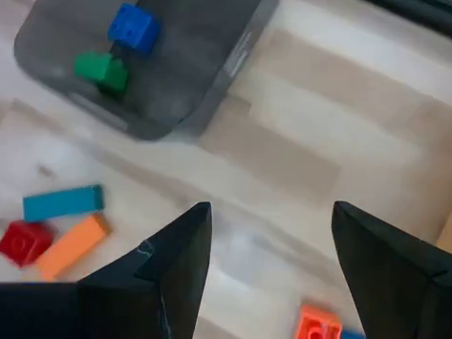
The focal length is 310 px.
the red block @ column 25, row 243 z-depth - 27.8 centimeters
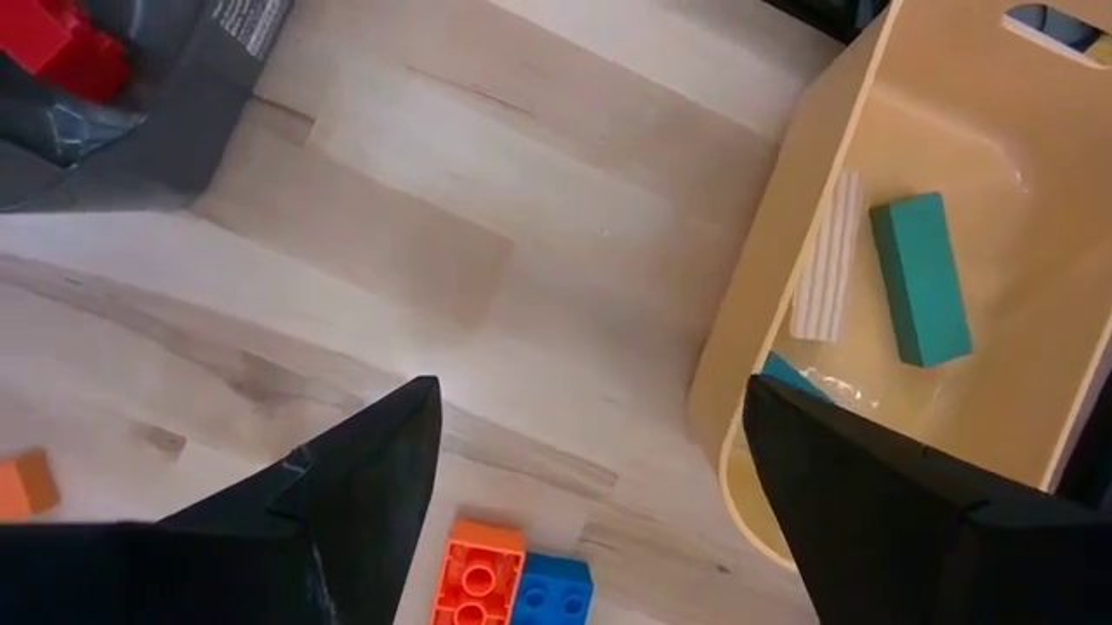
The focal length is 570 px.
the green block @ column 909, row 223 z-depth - 23.8 centimeters
